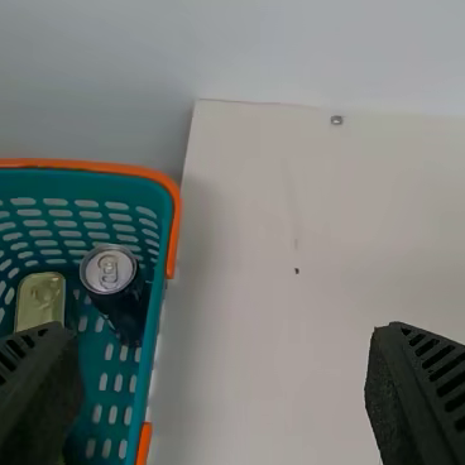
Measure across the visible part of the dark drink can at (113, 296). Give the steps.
Actual size ~ 5.3 cm
Edges: (95, 306), (144, 282)
Size in the image = sqrt((144 - 95)**2 + (306 - 282)**2) = 55 px
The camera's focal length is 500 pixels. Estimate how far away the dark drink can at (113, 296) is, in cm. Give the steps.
Depth = focal length * actual size / size in the image = 500 * 5.3 / 55 = 48.2 cm
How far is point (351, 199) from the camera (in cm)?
53.3
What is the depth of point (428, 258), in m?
0.503
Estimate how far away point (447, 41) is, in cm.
50.2
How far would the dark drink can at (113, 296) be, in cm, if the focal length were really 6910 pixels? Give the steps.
Depth = focal length * actual size / size in the image = 6910 * 5.3 / 55 = 665.9 cm
